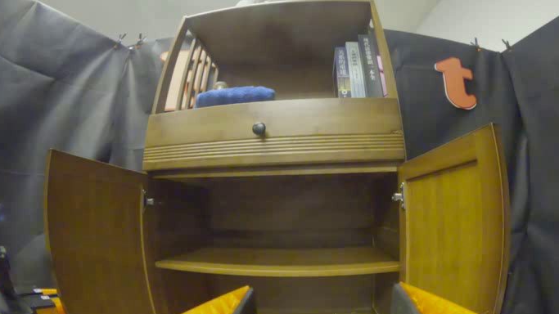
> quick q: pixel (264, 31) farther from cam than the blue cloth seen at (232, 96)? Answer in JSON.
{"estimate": true}
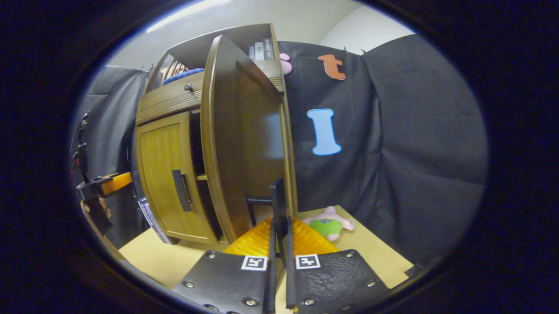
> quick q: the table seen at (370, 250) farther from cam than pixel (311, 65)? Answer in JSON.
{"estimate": false}
